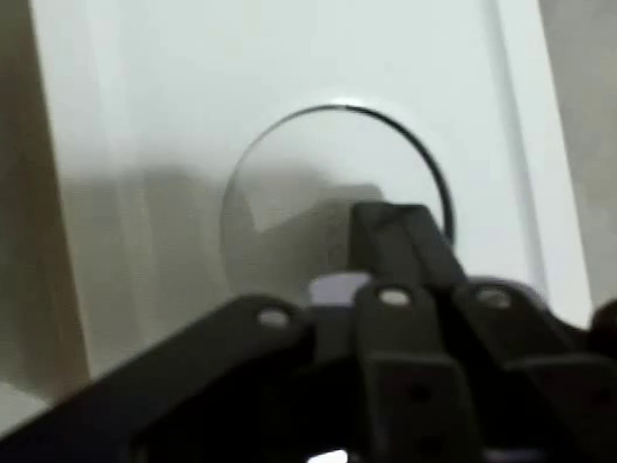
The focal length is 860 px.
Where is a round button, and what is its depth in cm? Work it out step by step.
Location: (333, 158)
Edge pixels: (222, 249), (419, 144)
Size in the image = √((419 − 222)² + (249 − 144)²) = 223 px
Physical size ≈ 4.6 cm
Depth = focal length × physical size / size in the image = 860 × 4.6 / 223 = 17.7 cm
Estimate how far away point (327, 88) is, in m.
0.175
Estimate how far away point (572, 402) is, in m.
0.096
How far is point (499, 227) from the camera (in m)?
0.179
